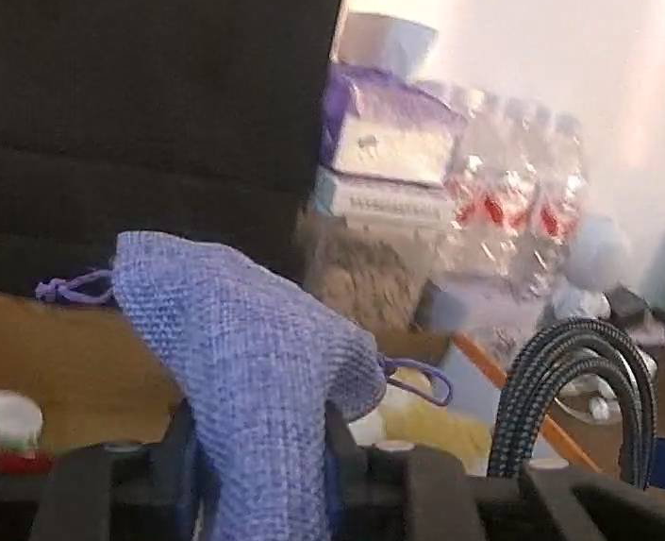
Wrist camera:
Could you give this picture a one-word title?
Clutter
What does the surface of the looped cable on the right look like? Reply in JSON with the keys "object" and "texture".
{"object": "cable", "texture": "braided"}
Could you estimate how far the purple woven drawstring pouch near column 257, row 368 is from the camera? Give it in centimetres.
12.1 centimeters
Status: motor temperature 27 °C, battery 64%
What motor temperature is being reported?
27 °C
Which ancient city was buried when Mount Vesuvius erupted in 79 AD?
Pompeii
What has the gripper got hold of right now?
a purple woven drawstring pouch
